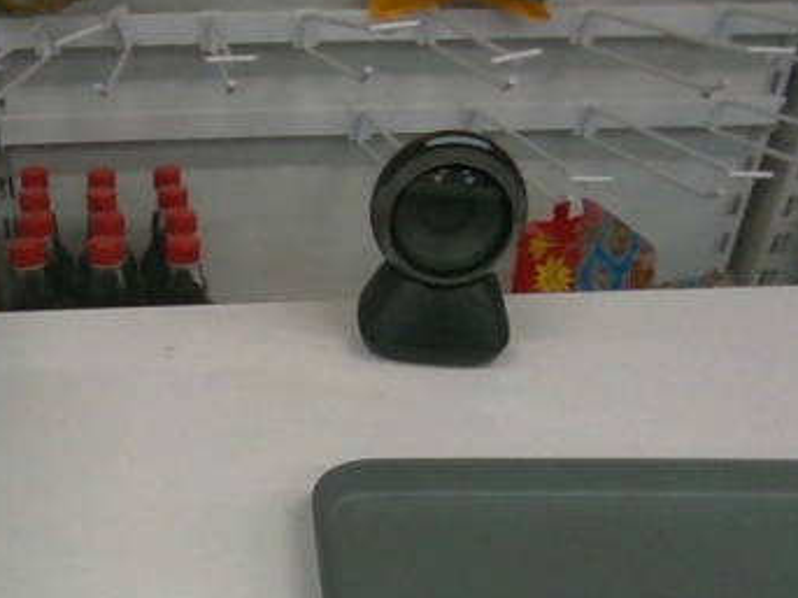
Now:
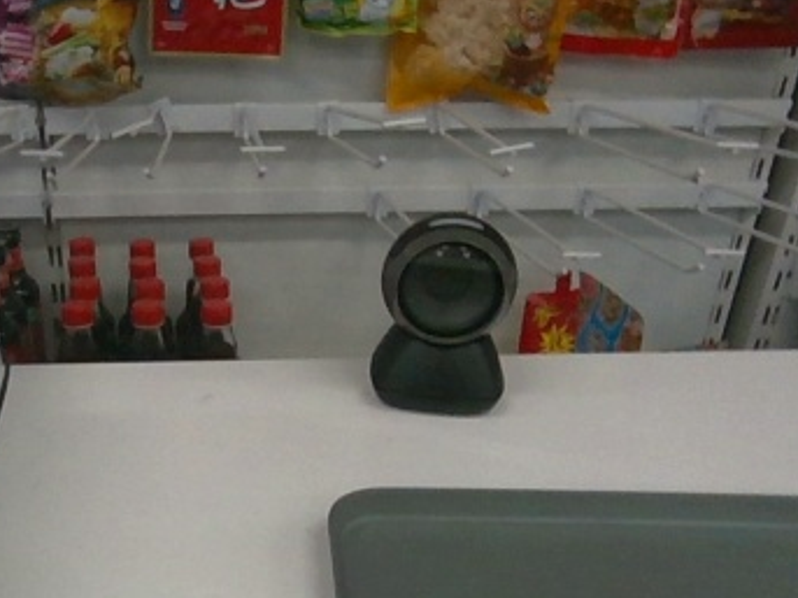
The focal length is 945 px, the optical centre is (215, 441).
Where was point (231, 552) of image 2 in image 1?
[198, 539]
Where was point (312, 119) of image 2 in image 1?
[288, 29]
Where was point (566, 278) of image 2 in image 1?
[564, 205]
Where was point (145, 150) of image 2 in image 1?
[101, 66]
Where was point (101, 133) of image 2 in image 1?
[51, 47]
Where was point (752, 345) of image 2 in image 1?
[760, 276]
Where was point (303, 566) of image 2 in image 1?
[283, 554]
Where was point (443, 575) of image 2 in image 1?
[448, 564]
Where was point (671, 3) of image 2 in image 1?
out of view
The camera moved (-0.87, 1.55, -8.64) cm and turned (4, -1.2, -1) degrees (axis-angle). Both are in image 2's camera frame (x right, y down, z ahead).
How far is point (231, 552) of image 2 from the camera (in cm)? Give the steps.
Same point in image 1: (198, 539)
Lens distortion: small
Corrected for the turn = (198, 539) rotated by (-4, 1.2, 1) degrees = (215, 606)
Shift in y = 606 - 552 = 54 px
Pixels from centre = 606 - 441 = 165 px
Depth = (focal length * move down - pixels from centre * move ahead) / shift = (945 * 1.55 - 165 * (-8.64)) / 54 = (1464.75 - (-1425.6)) / 54 = 2890.35 / 54 = 53.5 cm
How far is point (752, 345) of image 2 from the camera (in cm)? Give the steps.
Same point in image 1: (760, 276)
Lens distortion: small
Corrected for the turn = (760, 276) rotated by (-4, 1.2, 1) degrees = (784, 351)
Shift in x = 784 - 752 = 32 px
Pixels from centre = 784 - 215 = 569 px
Depth = (focal length * move right - pixels from centre * move ahead) / shift = (945 * (-0.87) - 569 * (-8.64)) / 32 = (-822.15 - (-4916.16)) / 32 = 4094.01 / 32 = 127.9 cm
